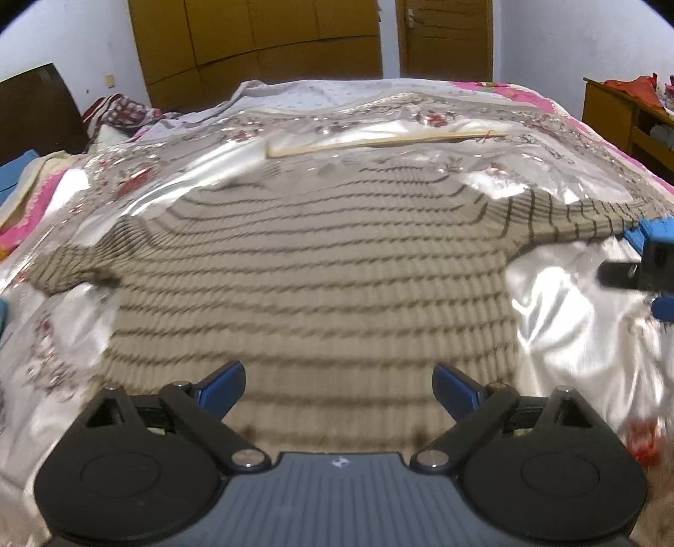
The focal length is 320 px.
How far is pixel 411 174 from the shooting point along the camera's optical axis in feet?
1.279

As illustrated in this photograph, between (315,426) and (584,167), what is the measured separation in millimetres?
598

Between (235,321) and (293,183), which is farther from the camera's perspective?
(293,183)

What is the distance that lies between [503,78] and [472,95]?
7.778ft

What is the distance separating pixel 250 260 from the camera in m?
0.300

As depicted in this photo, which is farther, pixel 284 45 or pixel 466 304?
pixel 284 45

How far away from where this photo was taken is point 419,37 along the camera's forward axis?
1935 millimetres

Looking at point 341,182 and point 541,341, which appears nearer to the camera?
point 541,341

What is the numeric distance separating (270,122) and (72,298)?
0.559 meters

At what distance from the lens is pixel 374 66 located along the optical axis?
175.0 centimetres

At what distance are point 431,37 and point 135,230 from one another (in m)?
2.823

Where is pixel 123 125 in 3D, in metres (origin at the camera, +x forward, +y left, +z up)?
(0.791, 0.759, 0.588)

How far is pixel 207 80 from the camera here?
1.661m

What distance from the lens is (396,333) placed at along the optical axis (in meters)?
0.223

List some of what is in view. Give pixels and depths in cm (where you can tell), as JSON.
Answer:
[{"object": "silver flowered bedcover", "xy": [565, 319], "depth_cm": 22.0}, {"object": "beige ribbed sweater", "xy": [311, 269], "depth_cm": 28.3}, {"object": "wooden cabinet", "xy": [627, 113]}, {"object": "thin wooden stick", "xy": [379, 142], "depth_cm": 51.8}]

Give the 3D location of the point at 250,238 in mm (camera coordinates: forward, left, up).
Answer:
(325, 96, 58)

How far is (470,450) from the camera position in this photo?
0.202ft

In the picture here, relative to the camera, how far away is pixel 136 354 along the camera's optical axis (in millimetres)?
221
